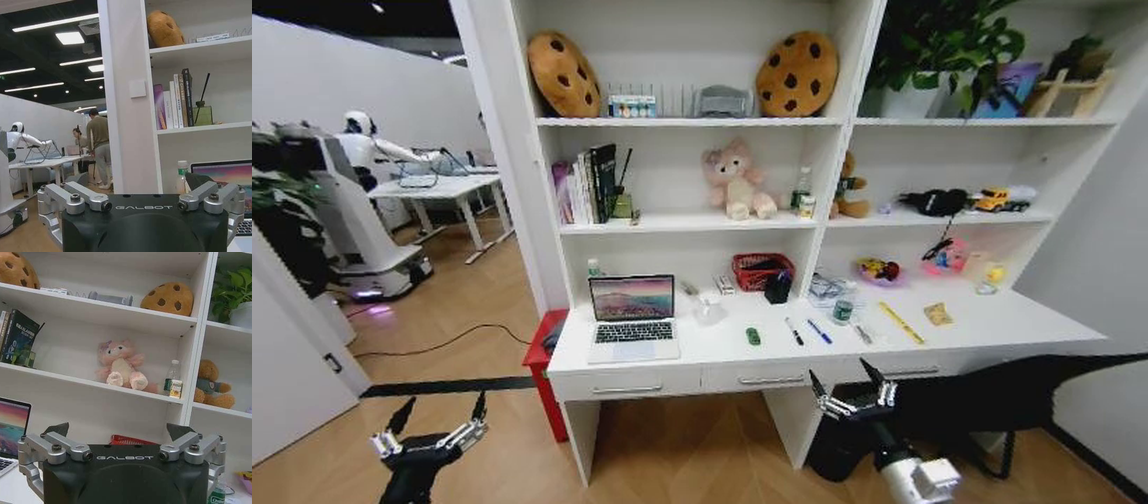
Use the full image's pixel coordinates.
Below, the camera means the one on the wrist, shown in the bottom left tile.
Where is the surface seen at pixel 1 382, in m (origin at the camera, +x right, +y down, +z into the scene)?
(-0.671, 0.024, 1.046)

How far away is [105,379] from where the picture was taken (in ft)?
3.509

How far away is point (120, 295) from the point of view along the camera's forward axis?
1.114m

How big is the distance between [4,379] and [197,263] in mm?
1145

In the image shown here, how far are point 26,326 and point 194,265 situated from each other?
2.910ft

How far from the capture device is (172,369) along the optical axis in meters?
0.966

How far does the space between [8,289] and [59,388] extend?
52.0cm

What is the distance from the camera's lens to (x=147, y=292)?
3.690ft

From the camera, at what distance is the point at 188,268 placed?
1.059m

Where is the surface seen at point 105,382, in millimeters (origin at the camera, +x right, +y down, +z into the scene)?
(-107, 24, 1068)

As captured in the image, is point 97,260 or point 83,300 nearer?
point 83,300

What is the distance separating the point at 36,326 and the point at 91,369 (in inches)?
14.76

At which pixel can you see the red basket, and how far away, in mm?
[132, 440], 1037 mm

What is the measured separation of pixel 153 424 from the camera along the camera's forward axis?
1.070m

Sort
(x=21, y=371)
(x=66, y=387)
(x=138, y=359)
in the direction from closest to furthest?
(x=21, y=371)
(x=138, y=359)
(x=66, y=387)

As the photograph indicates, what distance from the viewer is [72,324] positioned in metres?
1.097

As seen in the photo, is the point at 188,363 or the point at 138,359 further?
the point at 138,359

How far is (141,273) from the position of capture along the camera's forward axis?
113.0 cm
